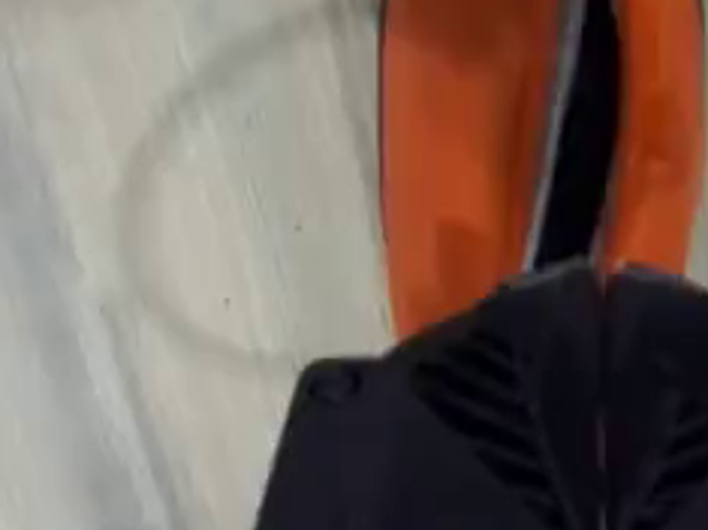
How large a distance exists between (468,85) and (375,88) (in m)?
0.067

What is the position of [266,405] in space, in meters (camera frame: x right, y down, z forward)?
(-0.027, 0.046, 0.381)

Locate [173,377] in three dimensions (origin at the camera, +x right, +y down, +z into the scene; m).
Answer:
(-0.056, 0.037, 0.382)

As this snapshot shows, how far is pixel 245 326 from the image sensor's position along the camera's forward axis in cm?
37.3

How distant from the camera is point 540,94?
25.1cm

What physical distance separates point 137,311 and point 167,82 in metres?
0.076

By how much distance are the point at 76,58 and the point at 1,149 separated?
38 mm

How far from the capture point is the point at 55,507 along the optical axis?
0.404 metres

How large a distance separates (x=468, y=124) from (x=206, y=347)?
0.137 meters

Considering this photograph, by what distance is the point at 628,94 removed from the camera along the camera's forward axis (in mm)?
232

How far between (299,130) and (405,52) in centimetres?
5.7

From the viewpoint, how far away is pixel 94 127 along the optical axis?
0.358m

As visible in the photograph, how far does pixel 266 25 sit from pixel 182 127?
0.042 metres

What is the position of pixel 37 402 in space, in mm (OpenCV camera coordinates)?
(-100, 44, 392)

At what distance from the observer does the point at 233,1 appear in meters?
0.339

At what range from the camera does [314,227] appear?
35.9 centimetres

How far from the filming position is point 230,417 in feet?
1.260

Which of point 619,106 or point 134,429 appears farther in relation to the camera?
point 134,429

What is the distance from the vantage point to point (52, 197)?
0.367 metres
